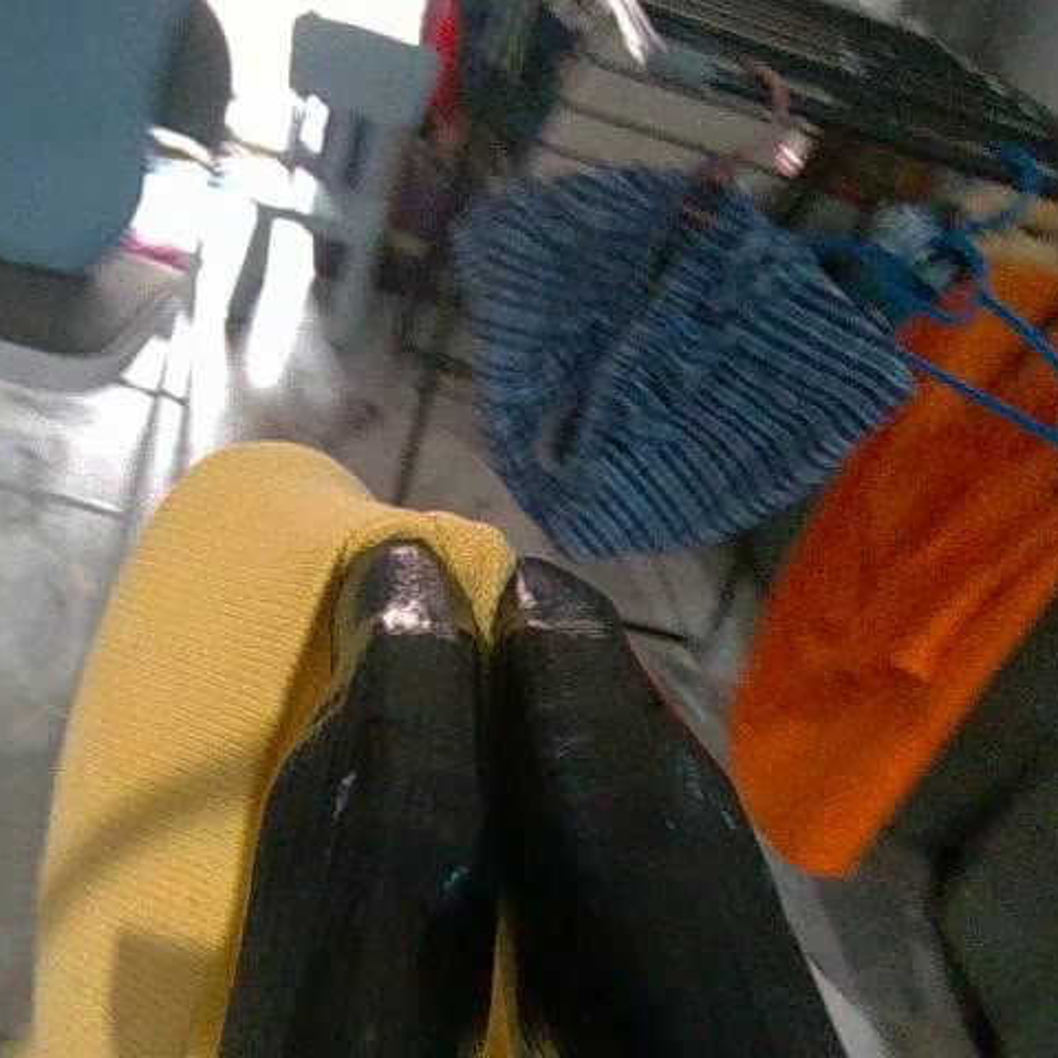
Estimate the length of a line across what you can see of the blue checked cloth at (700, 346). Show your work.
Actual span ≈ 34.8 cm
Edge pixels: (482, 383), (869, 319)
Apparent span = √((869 − 482)² + (383 − 319)²) = 392 px
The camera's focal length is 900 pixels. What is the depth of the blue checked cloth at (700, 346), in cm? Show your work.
Distance from the camera = focal length × actual span ÷ apparent span = 900 × 34.8 ÷ 392 = 79.9 cm
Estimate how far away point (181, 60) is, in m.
1.02
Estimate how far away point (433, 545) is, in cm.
9.4
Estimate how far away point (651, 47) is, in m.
0.69
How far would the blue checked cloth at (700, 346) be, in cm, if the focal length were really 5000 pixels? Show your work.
Distance from the camera = focal length × actual span ÷ apparent span = 5000 × 34.8 ÷ 392 = 443.9 cm
